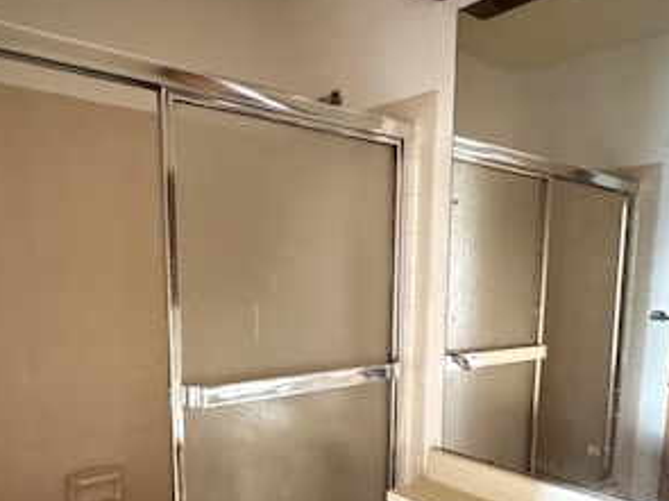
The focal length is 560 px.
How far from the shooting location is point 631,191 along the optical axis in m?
1.46

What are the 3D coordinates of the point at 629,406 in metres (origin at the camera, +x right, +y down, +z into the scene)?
(0.77, 0.41, 1.37)

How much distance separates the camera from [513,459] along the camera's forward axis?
152 cm

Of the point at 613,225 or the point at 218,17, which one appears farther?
the point at 218,17

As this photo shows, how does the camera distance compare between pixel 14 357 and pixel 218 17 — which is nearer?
pixel 14 357

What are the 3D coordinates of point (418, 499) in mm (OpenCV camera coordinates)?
(234, 690, 1420)

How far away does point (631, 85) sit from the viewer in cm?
149

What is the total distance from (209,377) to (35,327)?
0.72 meters

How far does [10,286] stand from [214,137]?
0.86 metres

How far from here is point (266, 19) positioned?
7.68 feet

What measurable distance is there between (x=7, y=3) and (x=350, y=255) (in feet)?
4.04

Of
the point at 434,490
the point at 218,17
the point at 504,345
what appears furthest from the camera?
the point at 218,17

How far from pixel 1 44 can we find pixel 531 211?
4.58 feet

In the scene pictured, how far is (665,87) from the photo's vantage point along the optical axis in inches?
55.9

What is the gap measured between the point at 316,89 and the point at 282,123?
52cm

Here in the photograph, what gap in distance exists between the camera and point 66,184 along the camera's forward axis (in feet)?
6.54

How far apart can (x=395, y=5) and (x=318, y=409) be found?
1.26 metres

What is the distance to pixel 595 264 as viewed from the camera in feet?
5.12

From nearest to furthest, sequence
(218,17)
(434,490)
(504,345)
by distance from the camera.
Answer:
(434,490) → (504,345) → (218,17)

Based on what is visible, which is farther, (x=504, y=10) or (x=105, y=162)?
(x=105, y=162)

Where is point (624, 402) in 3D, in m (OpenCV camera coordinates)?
(0.76, 0.40, 1.38)

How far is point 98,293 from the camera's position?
1975 millimetres

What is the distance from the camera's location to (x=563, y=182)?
5.34 feet
